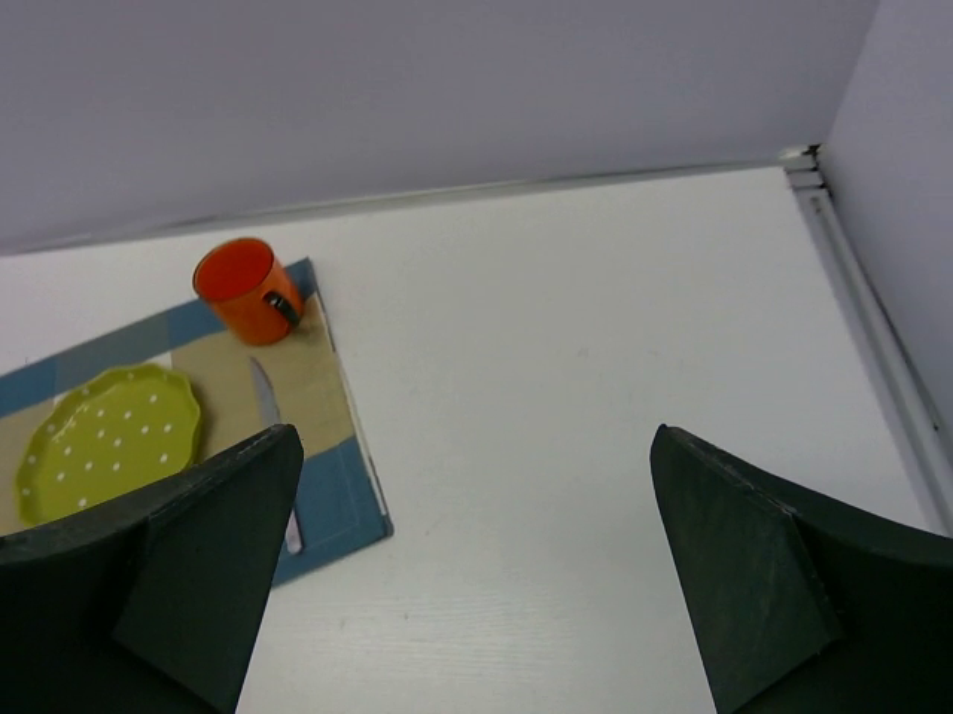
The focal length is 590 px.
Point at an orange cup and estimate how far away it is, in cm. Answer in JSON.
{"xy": [240, 278], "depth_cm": 62.4}
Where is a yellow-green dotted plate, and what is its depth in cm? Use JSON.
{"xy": [124, 432], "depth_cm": 60.0}
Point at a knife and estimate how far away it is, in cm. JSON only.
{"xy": [265, 400], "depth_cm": 59.8}
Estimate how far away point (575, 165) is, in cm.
71.3
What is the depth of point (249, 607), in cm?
11.8
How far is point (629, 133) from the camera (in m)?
0.670
